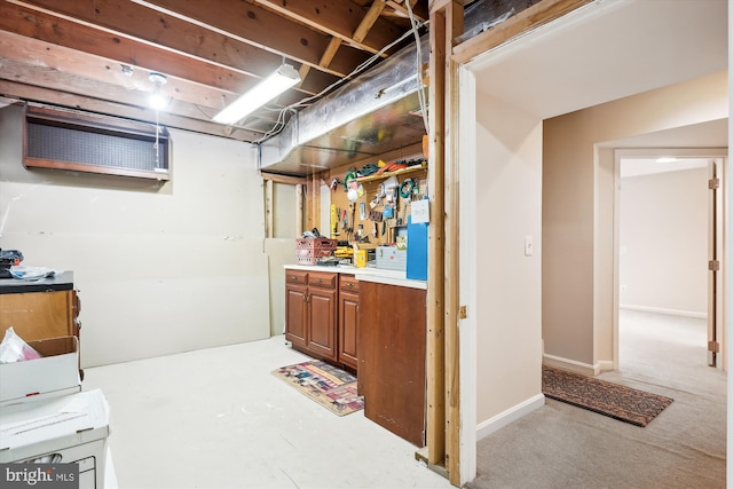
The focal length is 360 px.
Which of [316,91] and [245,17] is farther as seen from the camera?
[316,91]

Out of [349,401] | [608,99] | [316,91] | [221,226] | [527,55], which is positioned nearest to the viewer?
[527,55]

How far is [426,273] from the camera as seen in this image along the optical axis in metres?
2.09

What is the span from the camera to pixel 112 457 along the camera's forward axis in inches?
79.2

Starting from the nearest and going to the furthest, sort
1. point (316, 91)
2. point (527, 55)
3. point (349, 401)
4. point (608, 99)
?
1. point (527, 55)
2. point (608, 99)
3. point (349, 401)
4. point (316, 91)

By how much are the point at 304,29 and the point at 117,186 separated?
2604 mm

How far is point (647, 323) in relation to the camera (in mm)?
5410

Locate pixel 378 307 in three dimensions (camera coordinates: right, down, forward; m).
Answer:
(0.08, 0.41, 2.36)

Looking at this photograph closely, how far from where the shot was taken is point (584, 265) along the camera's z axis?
3383 mm

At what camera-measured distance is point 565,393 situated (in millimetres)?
2850

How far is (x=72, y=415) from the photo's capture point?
108 cm

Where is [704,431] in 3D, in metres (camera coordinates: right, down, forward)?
(2.13, 1.17, 2.26)

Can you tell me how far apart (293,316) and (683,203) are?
639 centimetres

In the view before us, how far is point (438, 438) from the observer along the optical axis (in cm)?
191

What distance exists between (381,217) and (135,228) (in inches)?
103

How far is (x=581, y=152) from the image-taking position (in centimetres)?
340

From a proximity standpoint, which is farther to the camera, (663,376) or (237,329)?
(237,329)

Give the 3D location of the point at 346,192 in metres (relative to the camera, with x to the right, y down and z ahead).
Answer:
(-0.25, -0.64, 4.43)

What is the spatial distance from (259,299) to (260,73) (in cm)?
268

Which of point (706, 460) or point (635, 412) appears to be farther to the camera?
point (635, 412)

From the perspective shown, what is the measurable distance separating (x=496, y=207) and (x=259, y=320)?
333 centimetres

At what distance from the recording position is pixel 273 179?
4.73m

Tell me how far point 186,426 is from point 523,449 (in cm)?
211
